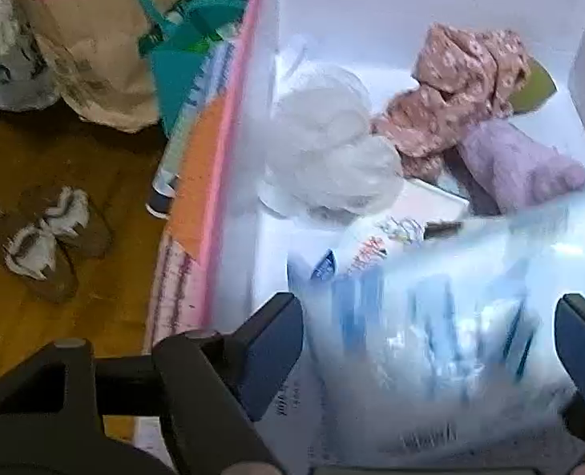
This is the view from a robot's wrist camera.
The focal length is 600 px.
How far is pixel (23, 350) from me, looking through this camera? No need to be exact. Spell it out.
One hundred centimetres.
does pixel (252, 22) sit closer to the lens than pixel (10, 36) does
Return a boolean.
True
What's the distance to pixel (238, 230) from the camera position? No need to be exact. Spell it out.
Twenty-three centimetres.
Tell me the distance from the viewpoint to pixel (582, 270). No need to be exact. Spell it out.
Sixteen centimetres.
